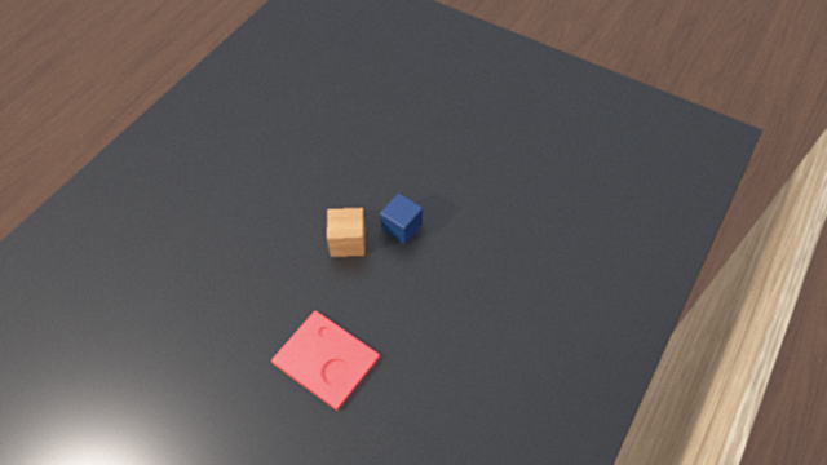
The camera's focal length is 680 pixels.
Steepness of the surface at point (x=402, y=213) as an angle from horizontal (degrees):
0 deg
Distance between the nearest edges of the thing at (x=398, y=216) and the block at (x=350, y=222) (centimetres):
2.8 centimeters
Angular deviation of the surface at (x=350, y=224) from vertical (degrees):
90 deg
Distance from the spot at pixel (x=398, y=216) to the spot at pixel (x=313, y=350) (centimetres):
25.1 centimeters
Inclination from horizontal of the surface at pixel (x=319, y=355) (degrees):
1 deg
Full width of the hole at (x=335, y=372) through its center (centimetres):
4.1 centimeters
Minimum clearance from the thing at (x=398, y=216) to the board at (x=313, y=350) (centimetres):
18.2 centimeters
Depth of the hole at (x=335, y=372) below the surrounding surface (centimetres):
0.6 centimeters
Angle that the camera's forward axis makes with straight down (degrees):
33 deg
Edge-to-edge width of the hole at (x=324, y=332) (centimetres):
1.7 centimeters
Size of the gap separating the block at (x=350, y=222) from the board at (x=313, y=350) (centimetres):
10.4 centimeters
